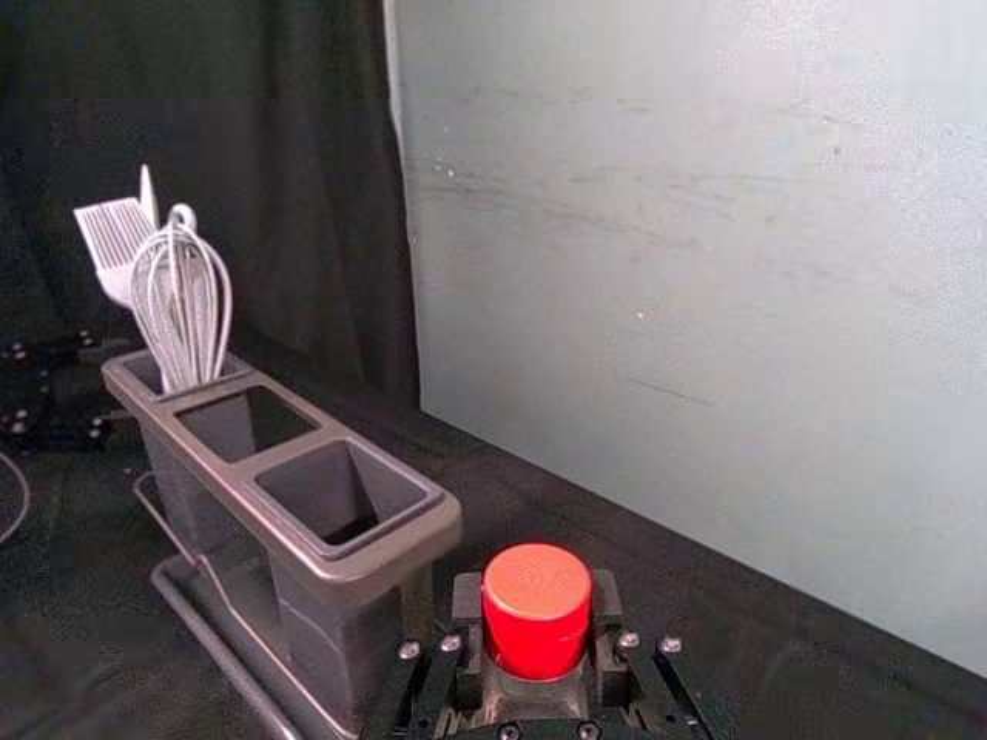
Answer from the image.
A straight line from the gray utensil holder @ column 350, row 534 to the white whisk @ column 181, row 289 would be 14.8 cm long.
